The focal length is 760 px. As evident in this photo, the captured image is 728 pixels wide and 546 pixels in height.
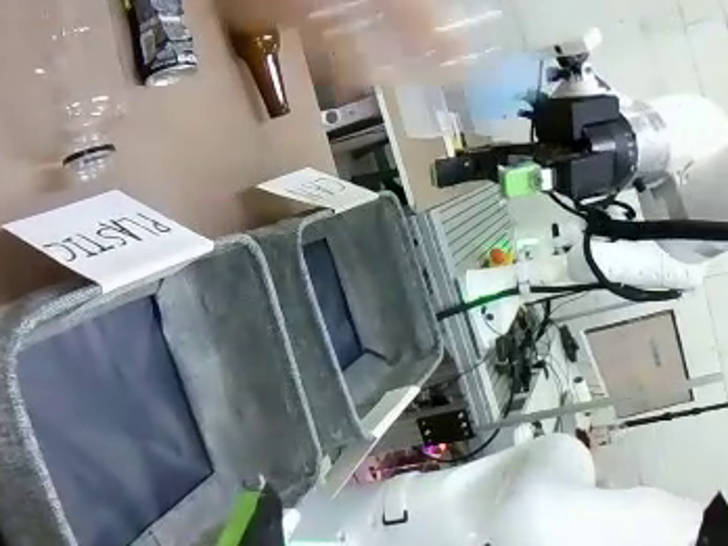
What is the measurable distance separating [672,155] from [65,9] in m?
0.569

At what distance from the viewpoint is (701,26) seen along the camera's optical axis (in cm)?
300.5

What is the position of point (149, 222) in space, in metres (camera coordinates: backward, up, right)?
(-0.540, 0.038, -0.157)

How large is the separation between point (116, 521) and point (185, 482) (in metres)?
0.092

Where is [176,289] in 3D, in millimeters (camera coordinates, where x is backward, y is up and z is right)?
(-633, -13, -159)

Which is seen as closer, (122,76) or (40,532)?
(40,532)

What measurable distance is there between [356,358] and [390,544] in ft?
0.778

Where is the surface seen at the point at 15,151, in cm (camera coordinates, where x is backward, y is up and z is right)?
(-52.2, 9.3, -26.0)

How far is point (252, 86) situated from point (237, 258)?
13.20 inches

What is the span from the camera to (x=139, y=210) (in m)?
0.551

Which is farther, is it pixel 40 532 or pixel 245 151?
pixel 245 151

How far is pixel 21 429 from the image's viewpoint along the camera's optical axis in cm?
36.5

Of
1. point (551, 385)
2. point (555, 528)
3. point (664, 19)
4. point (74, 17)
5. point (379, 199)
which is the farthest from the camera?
point (664, 19)

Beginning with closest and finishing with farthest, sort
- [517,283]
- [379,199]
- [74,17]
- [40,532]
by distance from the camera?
1. [40,532]
2. [74,17]
3. [379,199]
4. [517,283]

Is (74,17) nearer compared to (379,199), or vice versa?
(74,17)

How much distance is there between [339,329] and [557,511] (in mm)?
339

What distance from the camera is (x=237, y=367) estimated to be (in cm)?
64.4

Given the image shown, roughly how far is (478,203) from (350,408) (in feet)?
5.906

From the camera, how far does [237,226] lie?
781 millimetres

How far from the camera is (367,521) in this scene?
2.949 feet

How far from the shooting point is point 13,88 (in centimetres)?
52.9

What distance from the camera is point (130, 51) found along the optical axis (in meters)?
0.678

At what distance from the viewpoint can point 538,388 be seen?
2.390 m
